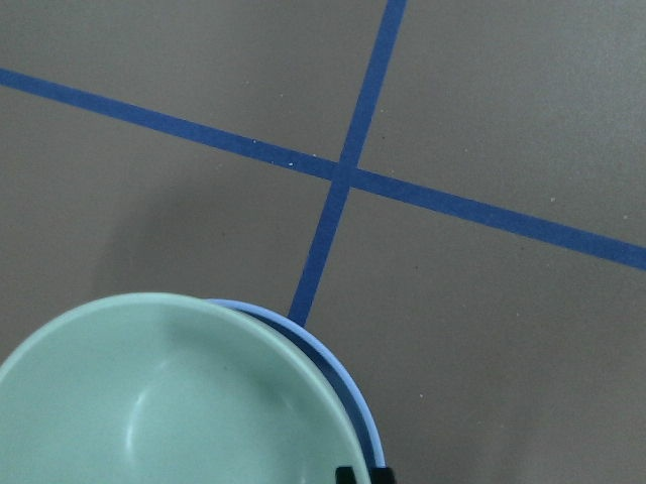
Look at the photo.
[INFO] the green bowl seen at (152, 404) z distance from camera: 197 millimetres
[INFO] the point at (315, 379) depth estimate: 180 millimetres
[INFO] real distance the point at (540, 57) to the green bowl seen at (152, 404): 238 millimetres
[INFO] the point at (285, 80) distance from lens: 244 millimetres
